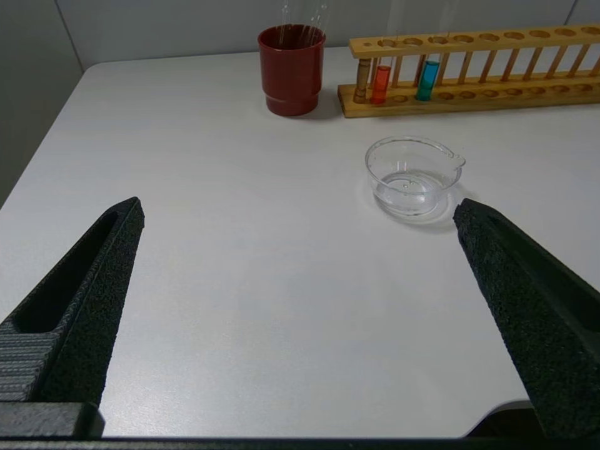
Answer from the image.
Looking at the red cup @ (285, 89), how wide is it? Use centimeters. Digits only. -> 7.4
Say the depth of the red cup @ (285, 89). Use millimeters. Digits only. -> 499
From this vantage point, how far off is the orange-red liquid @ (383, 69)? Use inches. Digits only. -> 19.5
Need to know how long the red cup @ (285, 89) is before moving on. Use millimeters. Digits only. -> 114
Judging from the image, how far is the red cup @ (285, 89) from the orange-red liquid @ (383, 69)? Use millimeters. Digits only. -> 122
